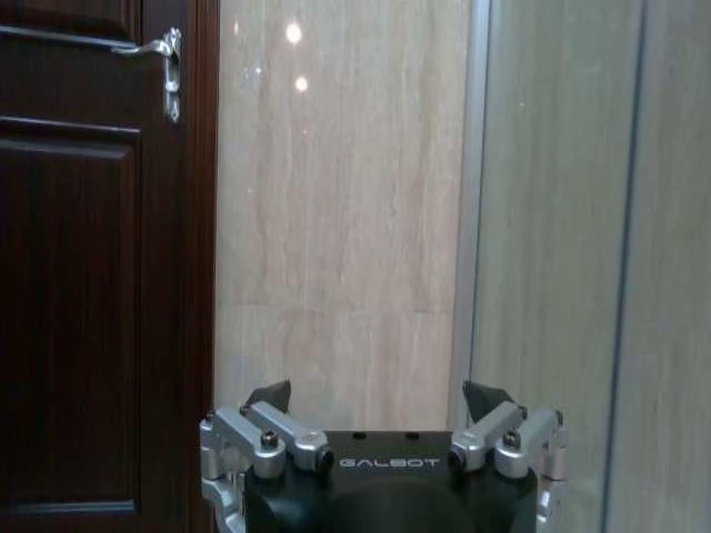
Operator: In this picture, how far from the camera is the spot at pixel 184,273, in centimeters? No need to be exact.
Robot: 68
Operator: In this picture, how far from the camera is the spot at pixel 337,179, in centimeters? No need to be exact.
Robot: 69
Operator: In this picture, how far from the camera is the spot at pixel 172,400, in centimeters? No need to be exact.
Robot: 80
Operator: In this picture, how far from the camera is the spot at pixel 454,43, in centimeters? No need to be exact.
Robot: 69
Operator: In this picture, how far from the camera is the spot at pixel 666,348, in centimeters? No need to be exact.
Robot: 38
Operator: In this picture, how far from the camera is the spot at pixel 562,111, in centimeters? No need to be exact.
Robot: 56
